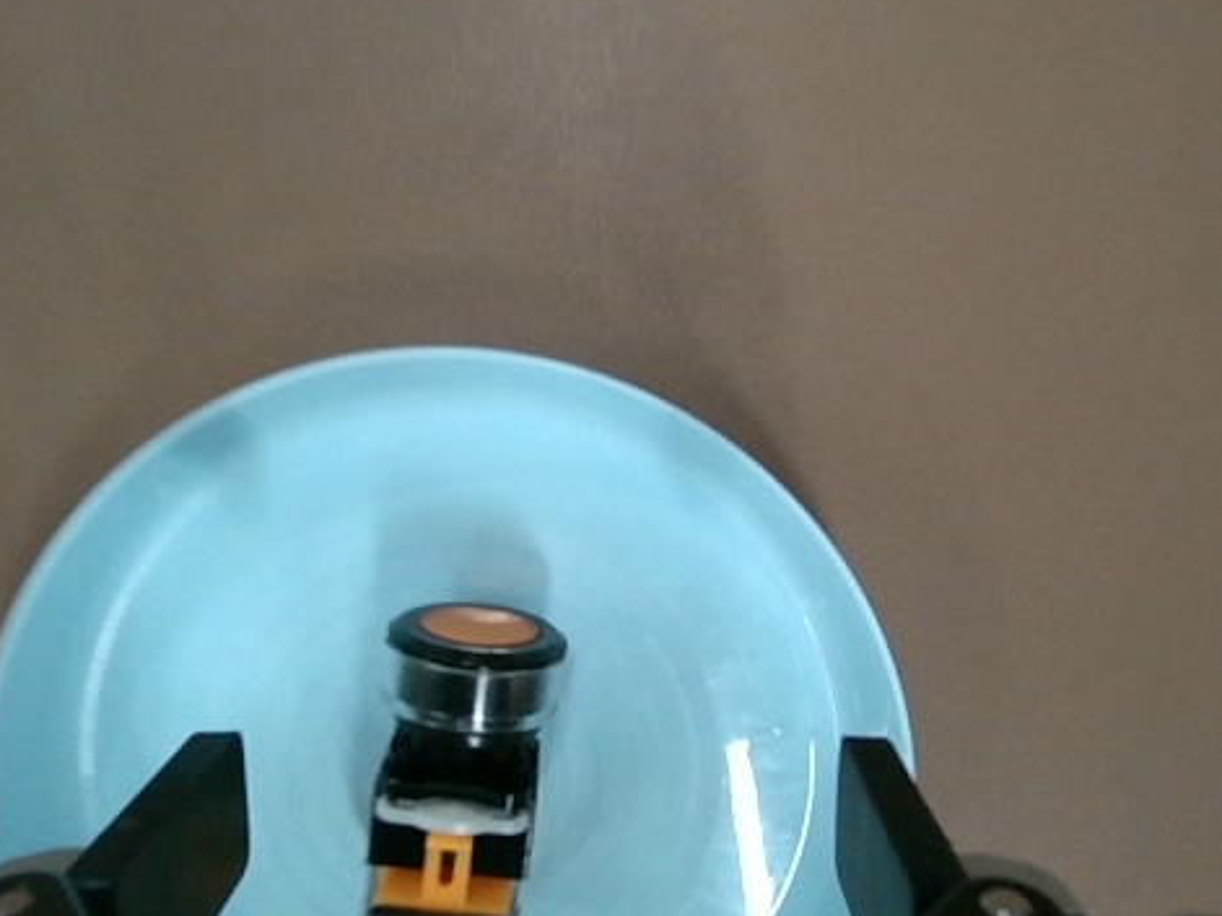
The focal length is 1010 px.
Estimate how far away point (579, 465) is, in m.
0.205
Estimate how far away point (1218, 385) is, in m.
0.214
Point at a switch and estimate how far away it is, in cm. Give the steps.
Location: (455, 795)
Edge pixels: (373, 791), (536, 807)
Span in the image = sqrt((536 - 373)^2 + (807 - 791)^2) = 164 px
Physical span: about 3.0 cm
Depth = focal length * physical span / span in the image = 1010 * 3.0 / 164 = 18.5 cm
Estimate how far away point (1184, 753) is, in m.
0.222
